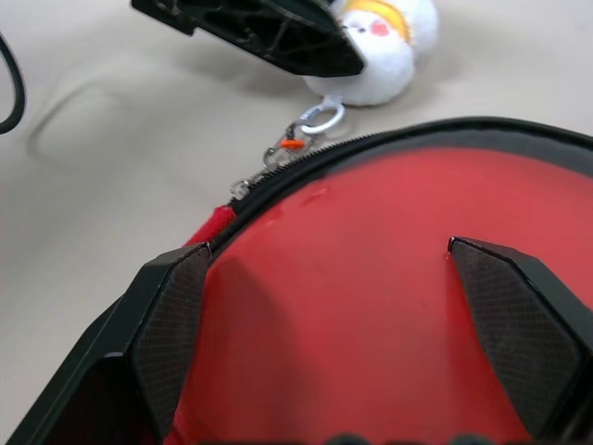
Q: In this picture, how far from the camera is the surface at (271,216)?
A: Estimated at 4.5 inches.
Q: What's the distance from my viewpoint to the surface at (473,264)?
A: The camera is 3.5 inches from the surface at (473,264).
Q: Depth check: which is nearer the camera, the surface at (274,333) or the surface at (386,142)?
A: I'd say the surface at (274,333).
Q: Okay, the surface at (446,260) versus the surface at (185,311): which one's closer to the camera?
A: That's the surface at (185,311).
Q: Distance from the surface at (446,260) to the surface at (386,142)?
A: I'd say 1.8 inches.
